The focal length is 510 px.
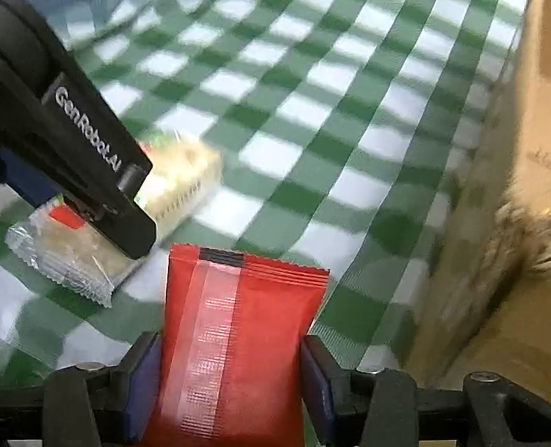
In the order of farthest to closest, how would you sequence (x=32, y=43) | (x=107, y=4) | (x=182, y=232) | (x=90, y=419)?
(x=107, y=4) → (x=182, y=232) → (x=32, y=43) → (x=90, y=419)

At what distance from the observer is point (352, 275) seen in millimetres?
264

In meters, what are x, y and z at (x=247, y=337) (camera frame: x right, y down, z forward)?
(-0.007, 0.031, 0.139)

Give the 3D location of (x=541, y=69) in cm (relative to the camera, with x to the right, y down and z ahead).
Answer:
(23.4, -13.2, 39.3)

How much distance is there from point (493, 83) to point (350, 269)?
26.8 cm

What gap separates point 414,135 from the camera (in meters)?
0.360

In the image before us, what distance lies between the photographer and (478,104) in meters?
0.401

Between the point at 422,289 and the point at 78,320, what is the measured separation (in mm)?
171

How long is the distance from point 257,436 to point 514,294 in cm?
7.6

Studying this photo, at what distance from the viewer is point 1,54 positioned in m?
0.103

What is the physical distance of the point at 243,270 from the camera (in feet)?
0.496

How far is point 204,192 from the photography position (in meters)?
0.278

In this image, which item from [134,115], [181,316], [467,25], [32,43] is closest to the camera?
[32,43]

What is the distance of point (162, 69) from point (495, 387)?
1.171 ft

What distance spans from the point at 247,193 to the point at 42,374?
0.501 feet

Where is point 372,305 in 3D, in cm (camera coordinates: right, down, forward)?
(4.9, 4.0, 25.3)

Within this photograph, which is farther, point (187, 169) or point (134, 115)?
point (134, 115)

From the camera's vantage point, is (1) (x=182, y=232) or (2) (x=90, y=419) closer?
(2) (x=90, y=419)

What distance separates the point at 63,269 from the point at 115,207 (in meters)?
0.056

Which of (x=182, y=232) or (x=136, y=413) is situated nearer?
(x=136, y=413)

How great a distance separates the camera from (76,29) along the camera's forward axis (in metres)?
0.364

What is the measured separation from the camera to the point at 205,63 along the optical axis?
1.292 ft

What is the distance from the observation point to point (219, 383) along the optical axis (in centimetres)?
13.1
